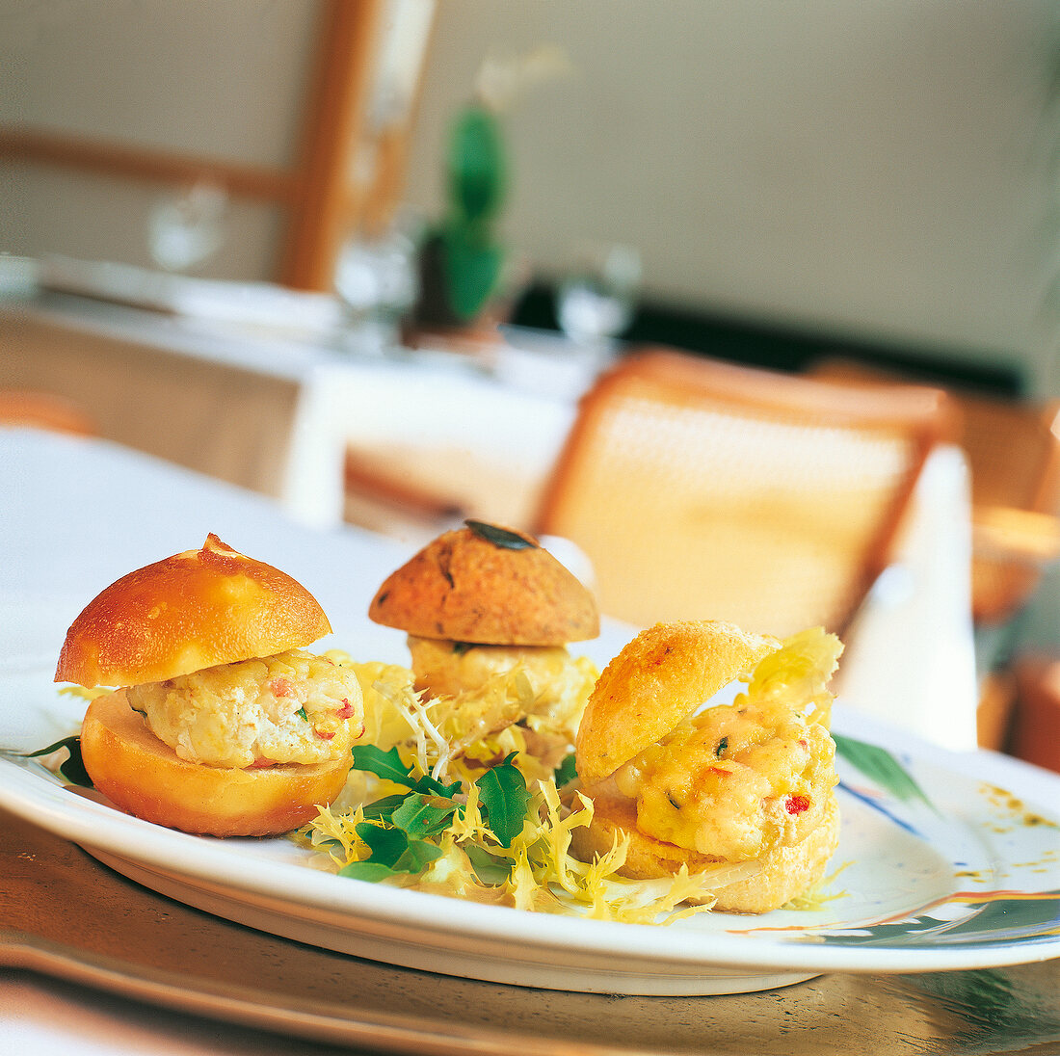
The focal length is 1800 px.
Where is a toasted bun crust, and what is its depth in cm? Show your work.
Location: (189, 620)
Edges: (60, 653), (309, 594)
Apparent size = √((309 − 60)² + (653 − 594)²) = 256 px
True size ≈ 5.5 cm
Distance from the camera = focal length × true size / apparent size = 1800 × 5.5 / 256 = 38.7 cm
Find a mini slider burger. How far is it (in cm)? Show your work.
Location: (212, 696)
Edges: (110, 585), (316, 812)
Apparent size = √((316 − 110)² + (812 − 585)²) = 307 px
True size ≈ 6.7 cm
Distance from the camera = focal length × true size / apparent size = 1800 × 6.7 / 307 = 39.3 cm
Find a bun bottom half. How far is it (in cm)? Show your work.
Location: (198, 784)
Edges: (81, 751), (331, 802)
Apparent size = √((331 − 81)² + (802 − 751)²) = 255 px
True size ≈ 5.6 cm
Distance from the camera = focal length × true size / apparent size = 1800 × 5.6 / 255 = 39.5 cm
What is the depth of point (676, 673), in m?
0.394
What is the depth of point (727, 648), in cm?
39.6
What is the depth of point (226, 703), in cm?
39.7
